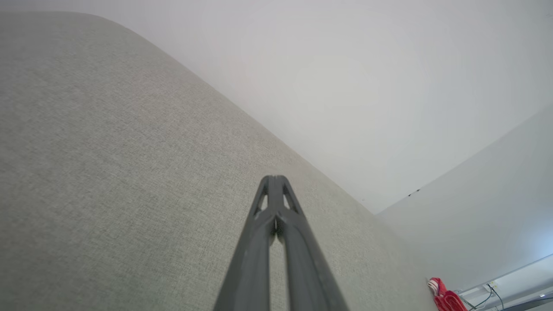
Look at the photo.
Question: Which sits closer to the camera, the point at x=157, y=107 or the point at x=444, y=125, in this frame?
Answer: the point at x=157, y=107

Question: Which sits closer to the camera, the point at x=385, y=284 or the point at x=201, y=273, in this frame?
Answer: the point at x=201, y=273

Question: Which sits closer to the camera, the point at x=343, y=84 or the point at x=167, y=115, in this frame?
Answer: the point at x=167, y=115

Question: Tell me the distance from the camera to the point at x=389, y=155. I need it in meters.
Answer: about 0.737 m

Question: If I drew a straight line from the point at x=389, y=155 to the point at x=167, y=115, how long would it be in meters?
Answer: about 0.706 m

